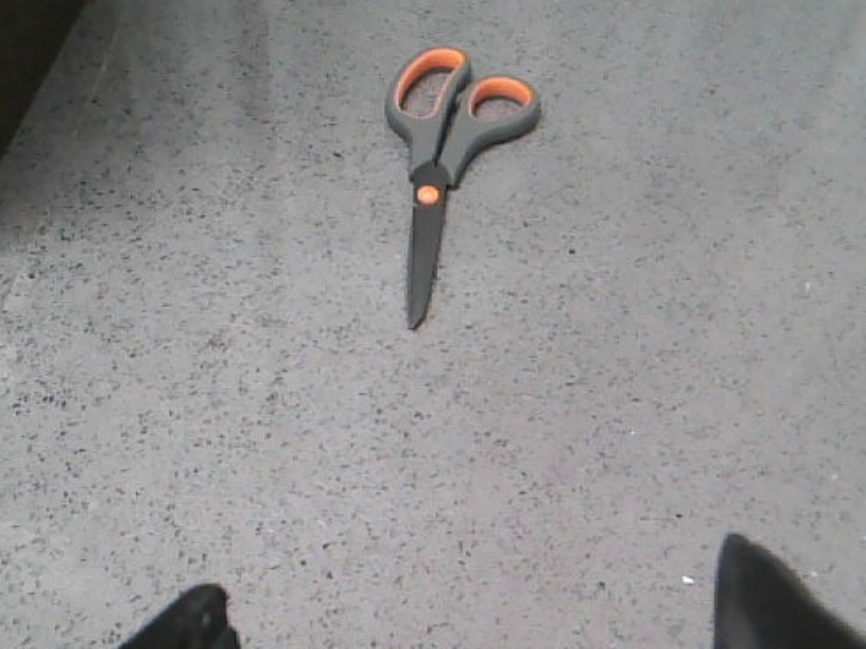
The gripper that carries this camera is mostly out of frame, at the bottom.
Query: Move the end effector until it points at the scissors at [445, 136] — how far in each direction, sideways and vertical?
Result: 0.016 m to the left, 0.042 m up
Query: how far do the fingers have to go forward to get to the scissors at [445, 136]
Result: 0.366 m
